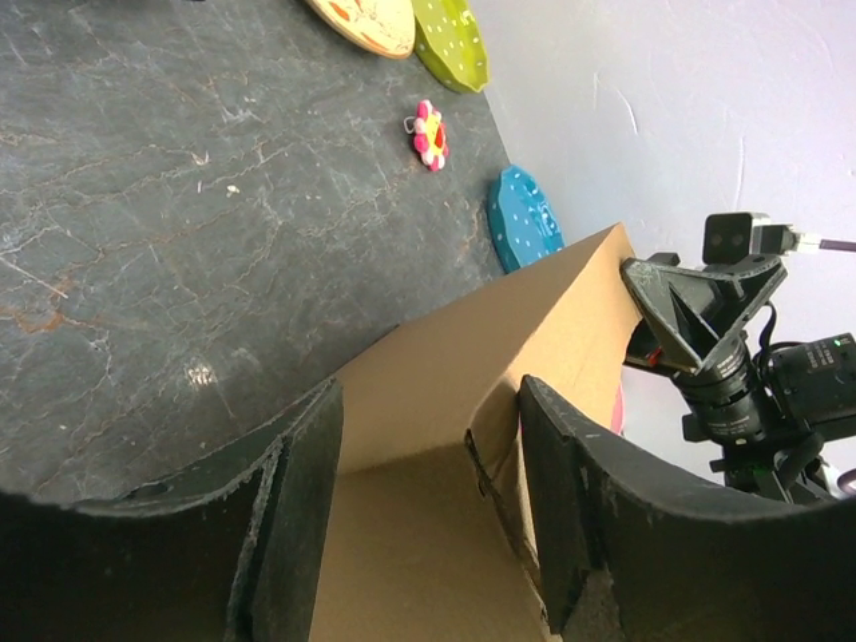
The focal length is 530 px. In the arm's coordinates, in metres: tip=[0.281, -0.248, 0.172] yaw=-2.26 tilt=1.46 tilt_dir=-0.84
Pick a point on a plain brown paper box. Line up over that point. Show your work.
Plain brown paper box: pixel (420, 567)
Where the gripper would land: (148, 472)
Offset right in the image ≈ 0.013 m
Offset up in the image ≈ -0.045 m
Image right, in the arm's axes = (cos(yaw), sin(yaw)) = (cos(-2.26), sin(-2.26)) = (-0.636, -0.772)
Image up, in the arm's axes = (-sin(yaw), cos(yaw)) = (0.772, -0.636)
Move = offset right * image right + offset up * image up = 0.013 * (-0.636, -0.772) + (-0.045) * (0.772, -0.636) = (-0.043, 0.019) m
Goal = tip + move = (0.281, -0.248) + (-0.043, 0.019) = (0.238, -0.229) m
Length of the move = sqrt((-0.043)^2 + 0.019^2) = 0.047 m
Lined up before moving (within 0.02 m)? 0.047 >= 0.02, so no
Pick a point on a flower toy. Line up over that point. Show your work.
Flower toy: pixel (425, 127)
Where the gripper would land: (148, 472)
Offset right in the image ≈ 0.163 m
Offset up in the image ≈ 0.356 m
Image right, in the arm's axes = (cos(yaw), sin(yaw)) = (cos(-2.26), sin(-2.26)) = (-0.636, -0.772)
Image up, in the arm's axes = (-sin(yaw), cos(yaw)) = (0.772, -0.636)
Move = offset right * image right + offset up * image up = 0.163 * (-0.636, -0.772) + 0.356 * (0.772, -0.636) = (0.171, -0.352) m
Goal = tip + move = (0.281, -0.248) + (0.171, -0.352) = (0.452, -0.600) m
Length of the move = sqrt(0.171^2 + (-0.352)^2) = 0.391 m
Lined up before moving (within 0.02 m)? 0.391 >= 0.02, so no
